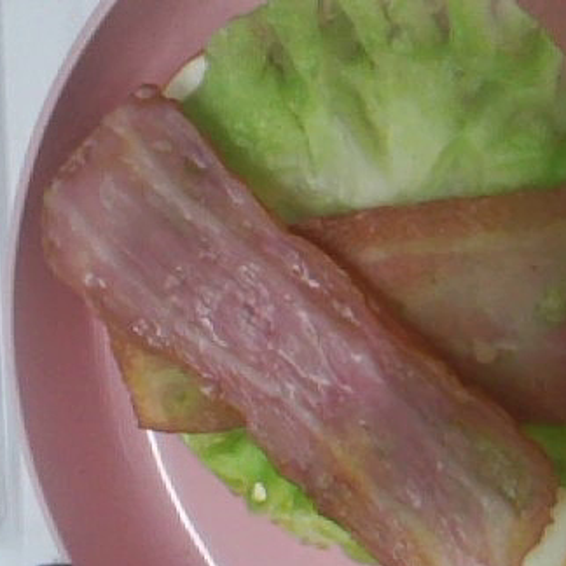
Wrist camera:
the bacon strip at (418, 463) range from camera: 17 centimeters
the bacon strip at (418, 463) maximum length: 13 centimeters
